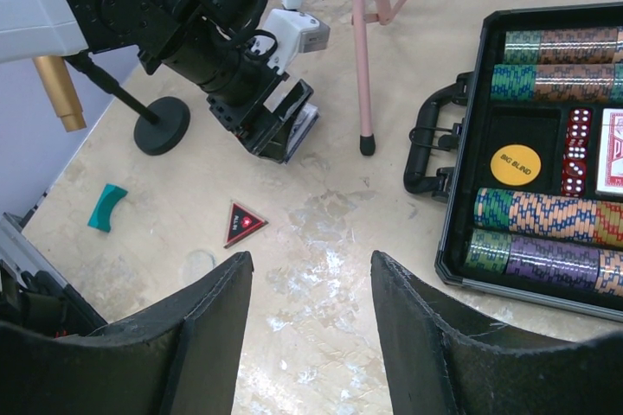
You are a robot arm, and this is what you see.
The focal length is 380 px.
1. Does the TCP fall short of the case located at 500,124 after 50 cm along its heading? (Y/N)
N.
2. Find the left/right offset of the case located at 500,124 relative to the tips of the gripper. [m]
right by 0.215
